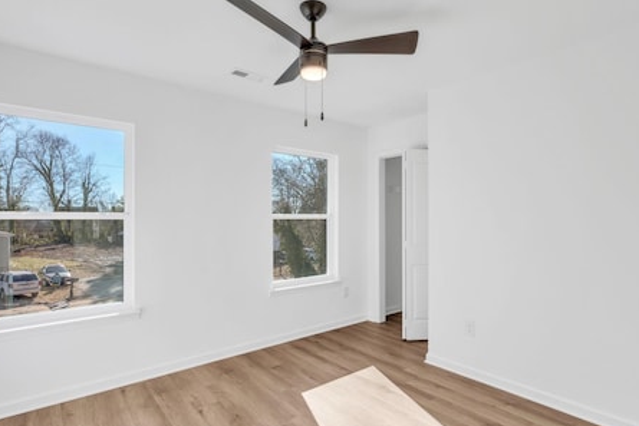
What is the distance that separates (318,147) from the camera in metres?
4.58

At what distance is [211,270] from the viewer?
367 centimetres

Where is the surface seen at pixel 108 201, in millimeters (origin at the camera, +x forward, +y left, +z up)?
(3178, 1710, 89)

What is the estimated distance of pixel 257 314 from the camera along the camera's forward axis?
4001mm

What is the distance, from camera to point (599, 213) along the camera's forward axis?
251 centimetres

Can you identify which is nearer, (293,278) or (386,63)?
(386,63)

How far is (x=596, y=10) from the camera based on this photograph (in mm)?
2240

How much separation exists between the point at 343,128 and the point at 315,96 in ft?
3.54

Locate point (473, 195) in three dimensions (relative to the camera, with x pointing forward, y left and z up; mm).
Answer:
(3242, -1296, 142)

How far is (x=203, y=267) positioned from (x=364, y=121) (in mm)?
2583

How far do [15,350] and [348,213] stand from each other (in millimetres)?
3458

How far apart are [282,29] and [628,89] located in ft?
7.08

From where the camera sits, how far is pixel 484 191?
3.16 metres

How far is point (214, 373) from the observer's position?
335 centimetres

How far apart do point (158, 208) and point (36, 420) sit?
1703 millimetres

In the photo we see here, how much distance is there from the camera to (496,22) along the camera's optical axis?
239 centimetres

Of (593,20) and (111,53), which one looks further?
(111,53)

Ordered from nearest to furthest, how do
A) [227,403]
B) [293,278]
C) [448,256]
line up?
[227,403] < [448,256] < [293,278]

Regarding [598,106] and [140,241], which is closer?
[598,106]

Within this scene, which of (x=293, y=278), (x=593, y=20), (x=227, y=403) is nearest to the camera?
(x=593, y=20)

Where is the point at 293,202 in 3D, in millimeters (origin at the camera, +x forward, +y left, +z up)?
(4501, 295, 111)

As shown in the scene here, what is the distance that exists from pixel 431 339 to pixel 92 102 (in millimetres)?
3496

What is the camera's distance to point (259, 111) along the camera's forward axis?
4050mm
